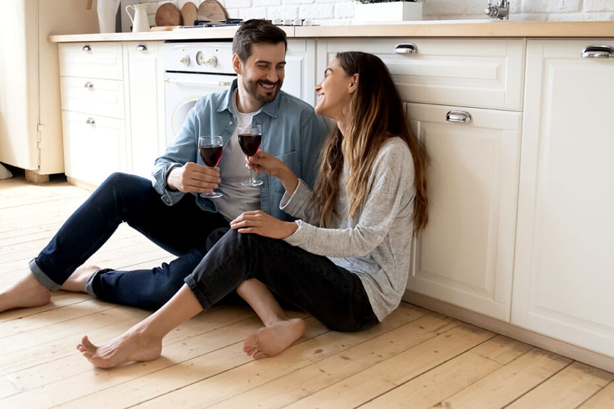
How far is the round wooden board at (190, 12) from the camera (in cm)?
401.0
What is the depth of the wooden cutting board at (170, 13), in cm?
408.2
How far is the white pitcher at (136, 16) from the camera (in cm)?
390.6
